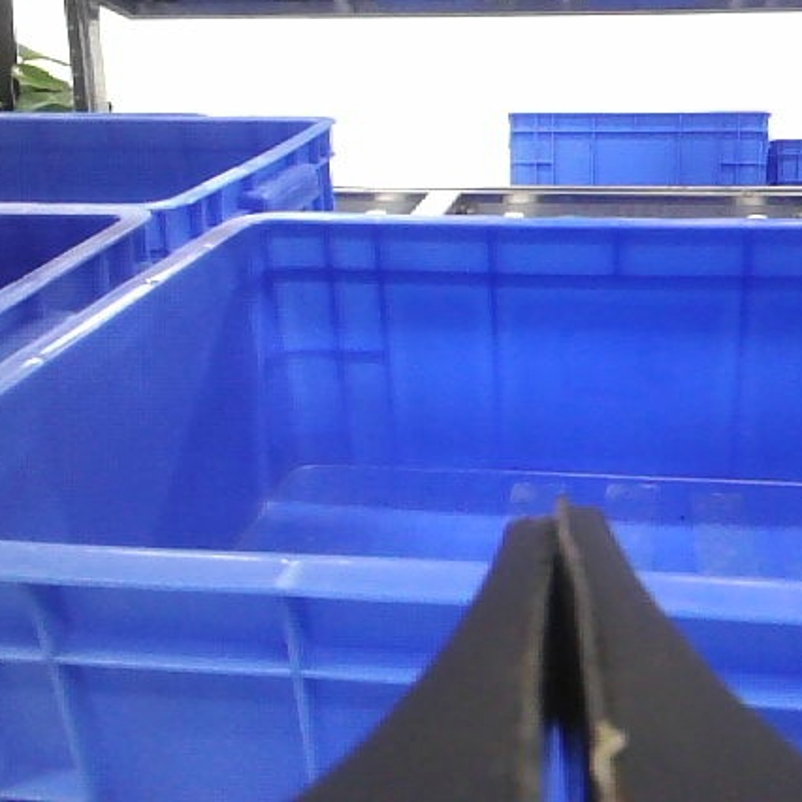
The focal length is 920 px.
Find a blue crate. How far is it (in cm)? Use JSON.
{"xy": [705, 147], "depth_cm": 152.2}
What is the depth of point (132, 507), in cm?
39.8
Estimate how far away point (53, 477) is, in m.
0.34
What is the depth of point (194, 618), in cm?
23.0
